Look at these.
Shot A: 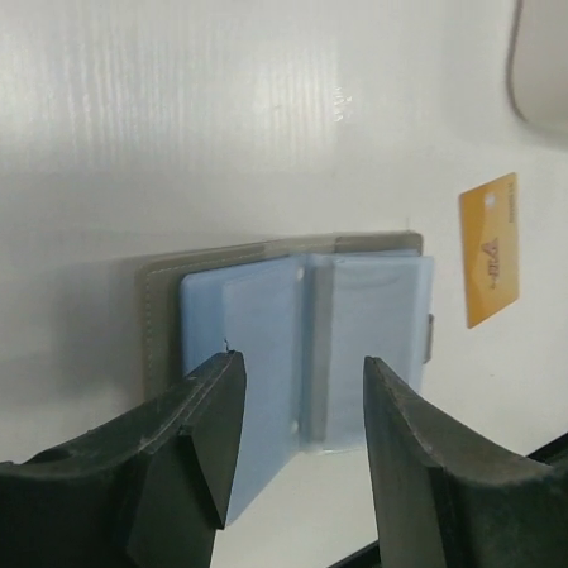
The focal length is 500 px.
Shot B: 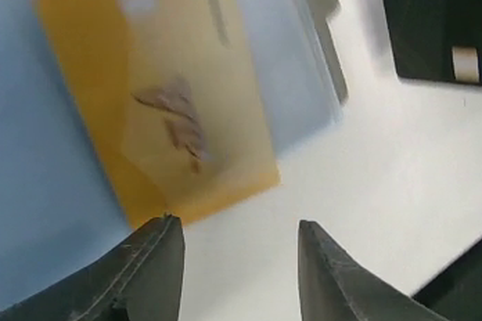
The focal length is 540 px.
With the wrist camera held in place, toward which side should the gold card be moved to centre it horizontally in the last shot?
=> Right
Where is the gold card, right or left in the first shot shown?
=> Right
